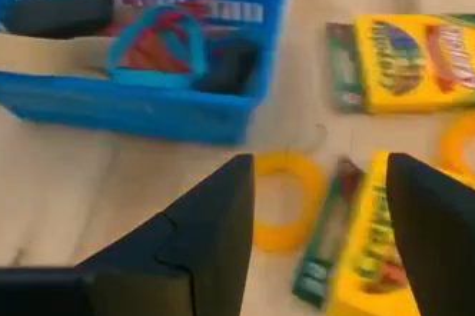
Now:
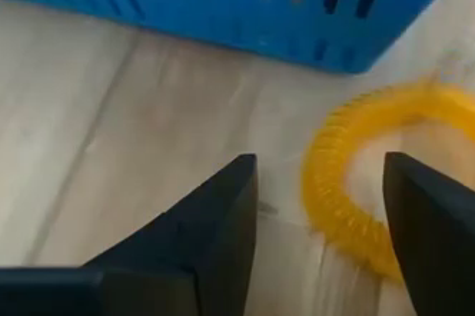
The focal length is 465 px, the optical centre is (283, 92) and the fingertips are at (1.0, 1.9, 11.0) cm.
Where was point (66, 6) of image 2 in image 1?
[81, 125]
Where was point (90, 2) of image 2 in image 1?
[96, 123]
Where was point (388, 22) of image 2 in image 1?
[236, 124]
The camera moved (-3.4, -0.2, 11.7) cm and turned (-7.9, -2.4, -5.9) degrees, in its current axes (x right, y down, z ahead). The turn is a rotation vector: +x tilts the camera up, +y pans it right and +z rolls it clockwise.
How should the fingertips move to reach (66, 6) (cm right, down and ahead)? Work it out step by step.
In image 1: (81, 125)
Lens distortion: small
Without the rotation = (81, 125) rotated by (7.9, 2.4, 5.9) degrees = (104, 41)
Shift in x = 104 - 66 = 38 px
Pixels from centre = 104 - 283 = -179 px
Depth = (focal length * move right - pixels from centre * move ahead) / shift = (465 * (-3.4) - (-179) * 11.7) / 38 = (-1581 - (-2094.3)) / 38 = 513.3 / 38 = 13.5 cm
Right of the camera = (x - centre x) * depth / focal length = (66 - 283) * 13.5 / 465 = -6.3 cm
Down from the camera = (y - centre y) * depth / focal length = (6 - 92) * 13.5 / 465 = -2.5 cm
Offset = (right, down, depth) - fingertips = (-6.3, -2.5, 13.5) - (1.0, 1.9, 11.0) = (-7.3, -4.4, 2.5) cm
If I closed now, would that point be between the fingertips? no
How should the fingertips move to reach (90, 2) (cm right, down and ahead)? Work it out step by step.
In image 1: (96, 123)
Lens distortion: small
Without the rotation = (96, 123) rotated by (7.9, 2.4, 5.9) degrees = (119, 41)
Shift in y = 41 - 2 = 39 px
Pixels from centre = 41 - 92 = -51 px
Depth = (focal length * move down - pixels from centre * move ahead) / shift = (465 * (-0.2) - (-51) * 11.7) / 39 = (-93 - (-596.7)) / 39 = 503.7 / 39 = 12.9 cm
Right of the camera = (x - centre x) * depth / focal length = (90 - 283) * 12.9 / 465 = -5.4 cm
Down from the camera = (y - centre y) * depth / focal length = (2 - 92) * 12.9 / 465 = -2.5 cm
Offset = (right, down, depth) - fingertips = (-5.4, -2.5, 12.9) - (1.0, 1.9, 11.0) = (-6.4, -4.4, 1.9) cm
If I closed now, would that point be between the fingertips? no
